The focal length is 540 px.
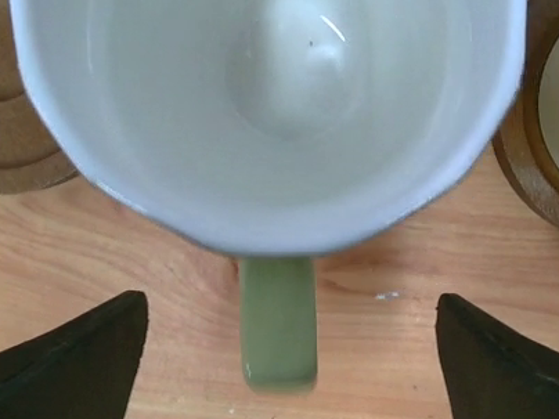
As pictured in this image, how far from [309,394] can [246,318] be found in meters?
0.13

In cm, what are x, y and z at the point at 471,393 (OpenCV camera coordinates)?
(4.2, 4.1, 11.5)

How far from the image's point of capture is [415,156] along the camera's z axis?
0.10 meters

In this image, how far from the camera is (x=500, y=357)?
0.319ft

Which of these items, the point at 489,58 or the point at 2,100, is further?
the point at 2,100

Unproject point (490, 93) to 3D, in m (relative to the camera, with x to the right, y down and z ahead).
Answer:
(0.034, -0.019, 0.087)

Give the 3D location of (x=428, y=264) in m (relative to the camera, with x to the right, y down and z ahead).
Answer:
(0.059, 0.022, 0.210)

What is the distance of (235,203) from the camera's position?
0.10 meters

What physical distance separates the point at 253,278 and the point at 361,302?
0.12 meters

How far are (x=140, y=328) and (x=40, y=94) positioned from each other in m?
0.08

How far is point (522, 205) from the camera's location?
0.20 metres

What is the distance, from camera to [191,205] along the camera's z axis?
9.4cm

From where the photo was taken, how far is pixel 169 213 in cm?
9.2

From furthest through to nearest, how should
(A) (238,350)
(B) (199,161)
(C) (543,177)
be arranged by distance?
(A) (238,350) → (C) (543,177) → (B) (199,161)

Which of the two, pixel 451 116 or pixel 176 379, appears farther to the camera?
pixel 176 379

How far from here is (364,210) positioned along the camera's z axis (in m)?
0.09

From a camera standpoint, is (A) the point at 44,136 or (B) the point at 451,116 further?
(A) the point at 44,136

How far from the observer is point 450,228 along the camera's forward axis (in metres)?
0.21

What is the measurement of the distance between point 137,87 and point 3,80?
12.4 cm

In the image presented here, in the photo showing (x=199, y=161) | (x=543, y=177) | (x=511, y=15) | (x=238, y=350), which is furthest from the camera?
(x=238, y=350)

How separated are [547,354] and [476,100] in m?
0.05

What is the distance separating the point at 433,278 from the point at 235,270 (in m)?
0.08

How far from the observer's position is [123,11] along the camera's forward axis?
0.348 feet
